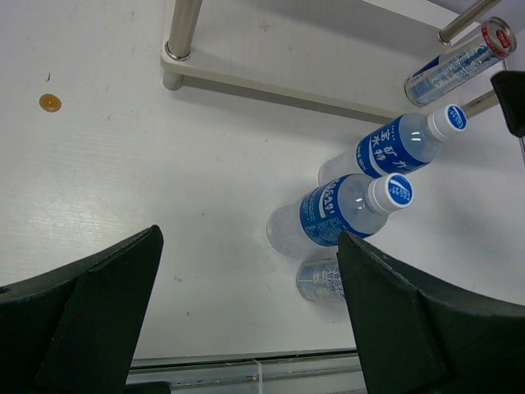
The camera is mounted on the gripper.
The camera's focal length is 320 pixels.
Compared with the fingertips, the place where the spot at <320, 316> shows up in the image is lower.
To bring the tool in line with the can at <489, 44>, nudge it right.
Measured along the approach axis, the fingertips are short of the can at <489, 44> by 314 millimetres.
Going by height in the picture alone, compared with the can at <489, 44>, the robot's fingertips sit lower.
